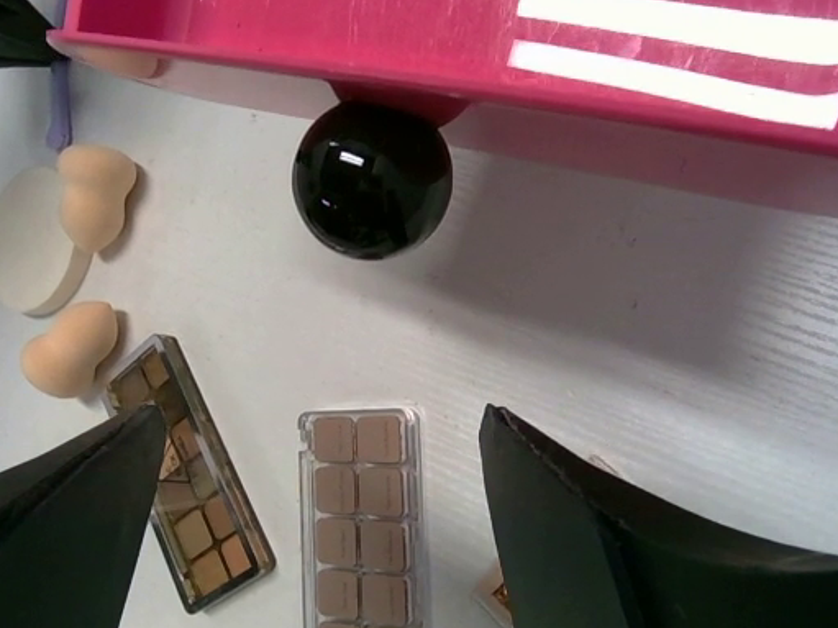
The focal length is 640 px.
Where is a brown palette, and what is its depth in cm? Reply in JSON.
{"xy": [214, 545], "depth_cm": 30.2}
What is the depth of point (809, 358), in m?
0.199
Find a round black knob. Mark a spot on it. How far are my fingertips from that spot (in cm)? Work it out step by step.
Where the fingertips would meet: at (320, 422), depth ≈ 14.9 cm
Round black knob: at (371, 168), depth ≈ 11.4 cm
Ahead = object depth − fingertip depth = 11.4 − 14.9 = -3.5 cm
Right of the fingertips ≈ 1.0 cm
Down from the fingertips ≈ -4.9 cm
Straight-line distance = √(ahead² + right² + down²) = √((-3.5)² + 1.0² + (-4.9)²) = 6.1 cm
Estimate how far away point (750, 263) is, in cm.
20.8
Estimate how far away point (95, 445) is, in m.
0.116
